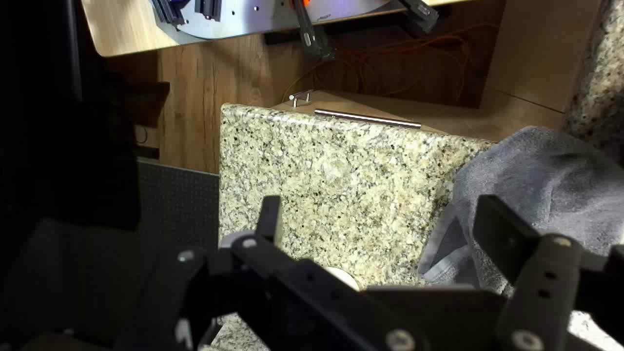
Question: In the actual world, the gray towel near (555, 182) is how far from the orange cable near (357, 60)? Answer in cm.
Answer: 98.7

